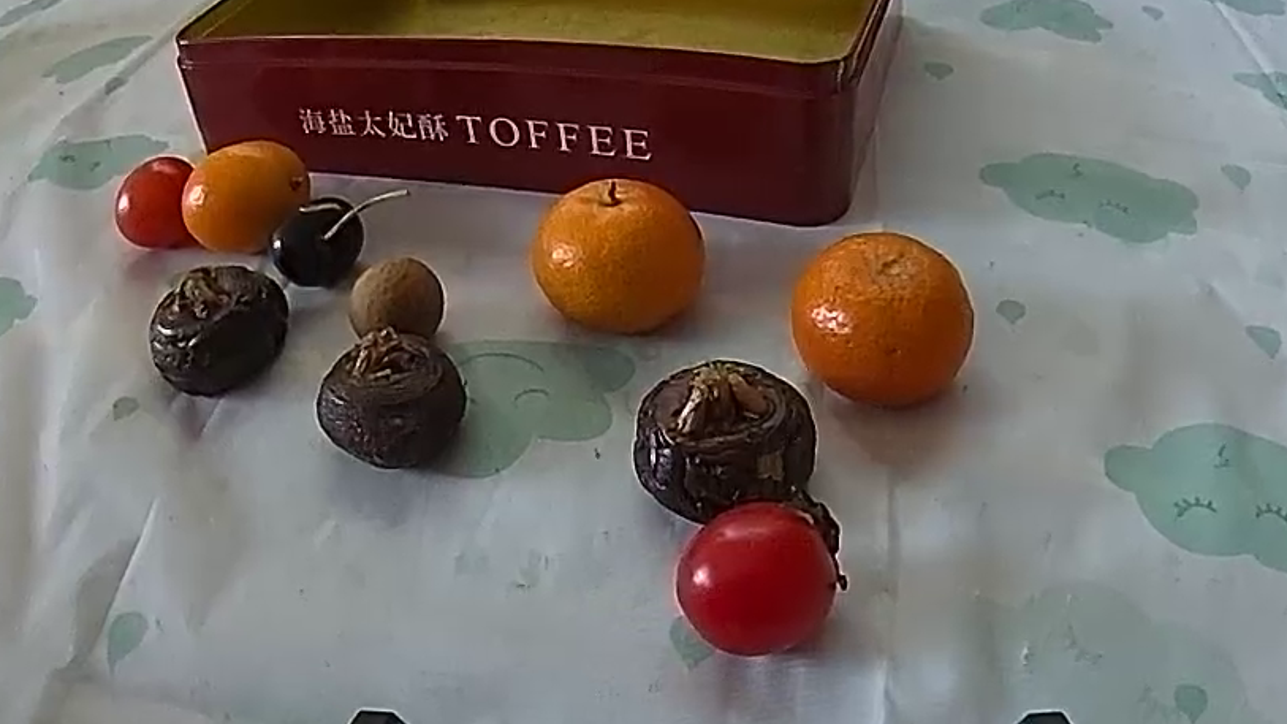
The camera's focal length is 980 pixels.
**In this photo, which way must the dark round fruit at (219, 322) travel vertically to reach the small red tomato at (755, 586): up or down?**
down

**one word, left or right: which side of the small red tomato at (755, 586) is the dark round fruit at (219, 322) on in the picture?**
left

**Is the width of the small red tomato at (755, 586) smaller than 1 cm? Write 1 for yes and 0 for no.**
0

